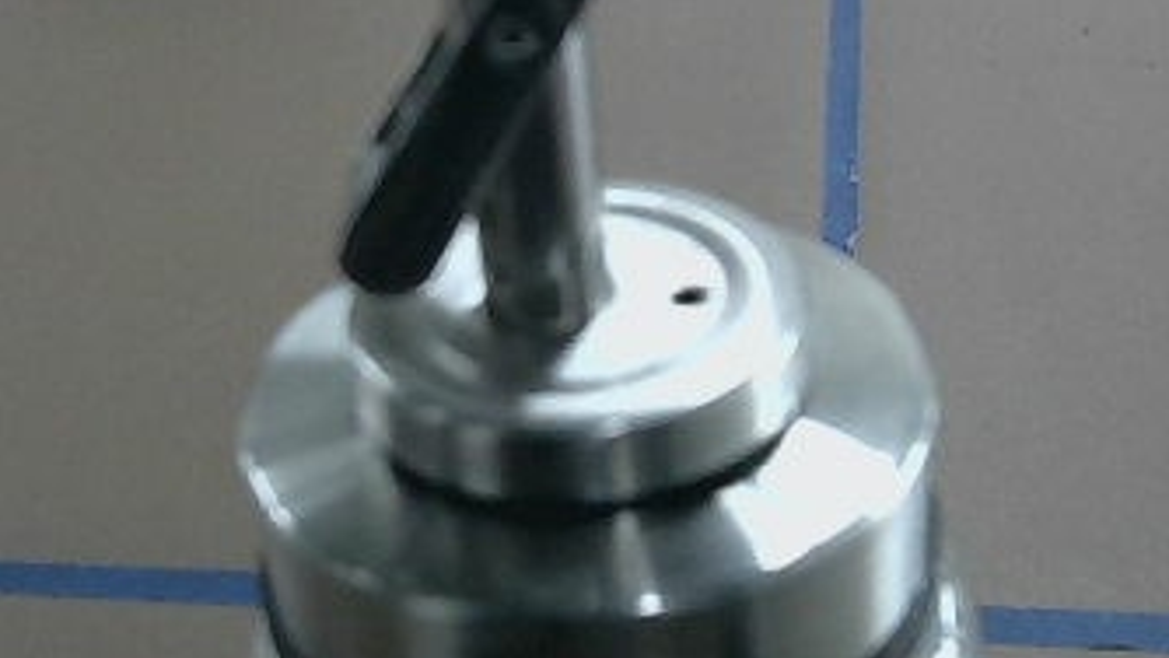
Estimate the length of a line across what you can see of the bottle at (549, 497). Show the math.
Actual size: about 4.7 cm
Edge pixels: (257, 497), (932, 497)
Size in the image = 932 - 257 = 675 px
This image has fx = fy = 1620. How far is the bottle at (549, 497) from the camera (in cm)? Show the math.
Depth = focal length * actual size / size in the image = 1620 * 4.7 / 675 = 11.3 cm
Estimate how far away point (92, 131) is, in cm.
50.5
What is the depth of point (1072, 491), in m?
0.350
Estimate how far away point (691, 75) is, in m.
0.511
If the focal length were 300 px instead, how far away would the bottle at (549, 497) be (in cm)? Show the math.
Depth = focal length * actual size / size in the image = 300 * 4.7 / 675 = 2.1 cm
